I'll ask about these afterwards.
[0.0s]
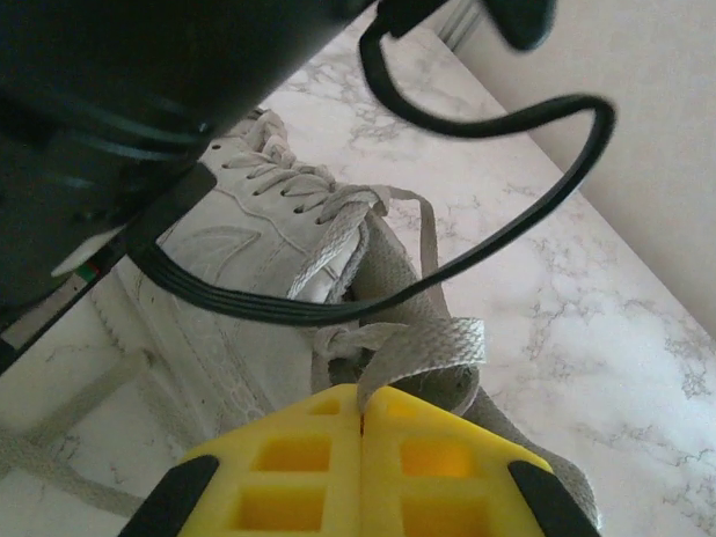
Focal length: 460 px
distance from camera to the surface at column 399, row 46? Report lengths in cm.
59.9
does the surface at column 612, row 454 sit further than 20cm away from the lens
yes
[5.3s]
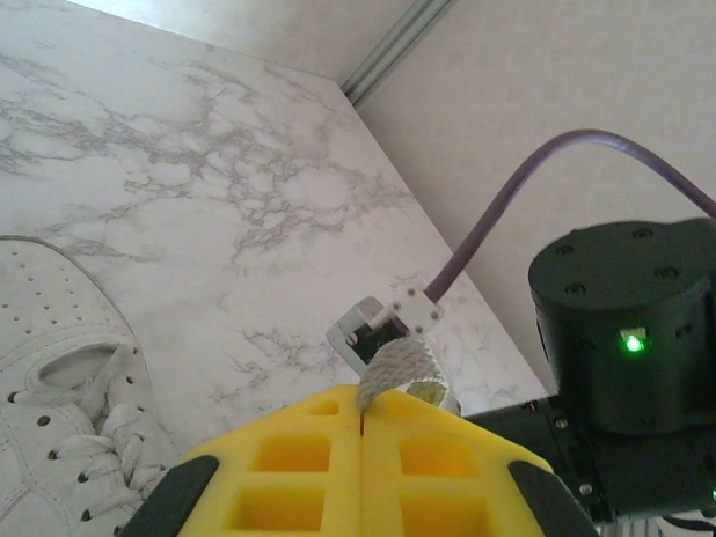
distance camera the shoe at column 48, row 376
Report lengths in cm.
16.7
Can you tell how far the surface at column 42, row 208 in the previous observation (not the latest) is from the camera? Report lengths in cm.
6.0
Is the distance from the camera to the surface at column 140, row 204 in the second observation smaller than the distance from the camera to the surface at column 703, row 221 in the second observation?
no
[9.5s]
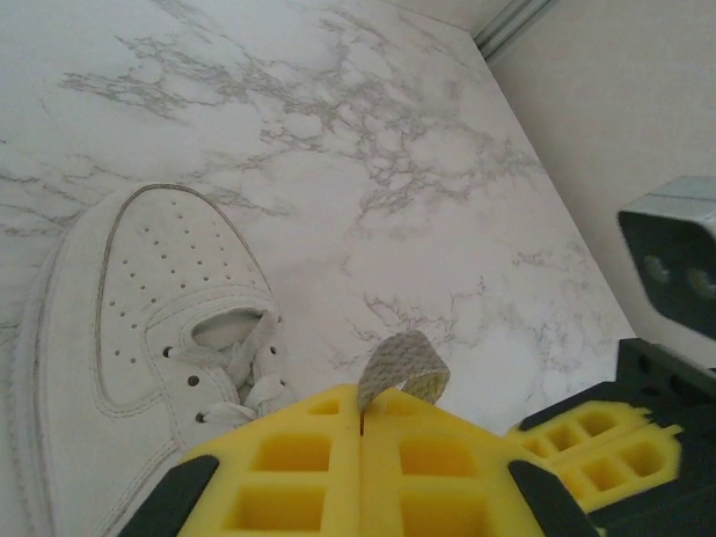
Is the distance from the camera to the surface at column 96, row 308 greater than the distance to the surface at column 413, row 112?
no
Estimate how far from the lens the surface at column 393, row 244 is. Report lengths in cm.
35.3
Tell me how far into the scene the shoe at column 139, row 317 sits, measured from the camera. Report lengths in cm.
16.2
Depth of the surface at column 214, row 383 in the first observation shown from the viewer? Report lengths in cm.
13.6
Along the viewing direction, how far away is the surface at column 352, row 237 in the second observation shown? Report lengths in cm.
49.6
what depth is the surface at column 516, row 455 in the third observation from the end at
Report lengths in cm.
6.5
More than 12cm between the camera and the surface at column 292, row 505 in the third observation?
no
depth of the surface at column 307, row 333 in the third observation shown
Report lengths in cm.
27.1
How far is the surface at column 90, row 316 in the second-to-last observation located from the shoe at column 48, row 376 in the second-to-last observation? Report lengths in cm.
3.1
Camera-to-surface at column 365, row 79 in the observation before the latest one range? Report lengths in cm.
72.9
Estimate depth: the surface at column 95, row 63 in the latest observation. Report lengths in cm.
25.9
